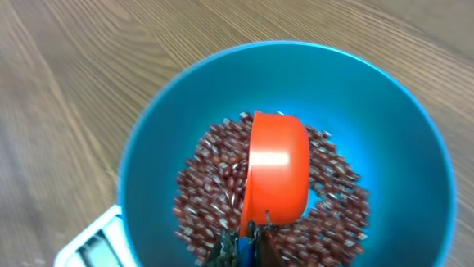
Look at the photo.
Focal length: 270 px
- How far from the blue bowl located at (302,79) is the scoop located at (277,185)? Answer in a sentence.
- The scoop located at (277,185) and the blue bowl located at (302,79) sit about 3.8 in from each other.
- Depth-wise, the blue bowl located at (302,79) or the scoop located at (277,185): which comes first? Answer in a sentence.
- The blue bowl located at (302,79) and the scoop located at (277,185) differ in depth, and the closer of them is the scoop.
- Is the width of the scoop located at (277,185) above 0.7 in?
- yes
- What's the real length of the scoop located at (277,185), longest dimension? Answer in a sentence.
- In real life, the scoop located at (277,185) is about 2.2 in long.
